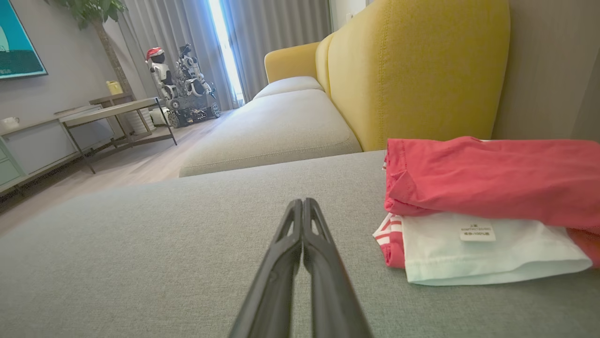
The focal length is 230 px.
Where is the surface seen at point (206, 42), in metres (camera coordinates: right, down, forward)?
(-1.343, -2.090, 3.265)

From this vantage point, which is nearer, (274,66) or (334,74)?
(334,74)

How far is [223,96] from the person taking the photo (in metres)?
3.622

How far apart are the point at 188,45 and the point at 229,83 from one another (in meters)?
0.707

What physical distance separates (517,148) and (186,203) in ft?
1.397

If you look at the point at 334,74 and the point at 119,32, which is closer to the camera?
the point at 334,74

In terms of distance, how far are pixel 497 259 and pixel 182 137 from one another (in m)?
2.853

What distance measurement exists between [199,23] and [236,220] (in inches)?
154.45

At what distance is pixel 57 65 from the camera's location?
222.0 cm

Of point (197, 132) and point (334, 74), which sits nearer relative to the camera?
point (334, 74)

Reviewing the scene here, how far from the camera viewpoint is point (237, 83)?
140.29 inches

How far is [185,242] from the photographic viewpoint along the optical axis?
0.908ft

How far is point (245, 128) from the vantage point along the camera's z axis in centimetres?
79.4

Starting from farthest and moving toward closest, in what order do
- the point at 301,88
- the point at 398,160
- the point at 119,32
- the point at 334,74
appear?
the point at 119,32
the point at 301,88
the point at 334,74
the point at 398,160

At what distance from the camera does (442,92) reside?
0.511 m

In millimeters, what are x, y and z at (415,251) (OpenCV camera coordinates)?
(98, 54, 195)

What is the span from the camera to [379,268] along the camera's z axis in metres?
0.204

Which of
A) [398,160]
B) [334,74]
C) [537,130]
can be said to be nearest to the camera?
[398,160]

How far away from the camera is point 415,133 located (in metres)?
0.562

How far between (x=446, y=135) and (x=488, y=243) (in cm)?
46.6

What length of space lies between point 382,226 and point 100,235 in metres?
0.387

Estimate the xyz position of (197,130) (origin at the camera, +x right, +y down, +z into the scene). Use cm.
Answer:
(-122.4, -67.7, 273.5)

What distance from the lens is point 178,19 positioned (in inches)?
123.19
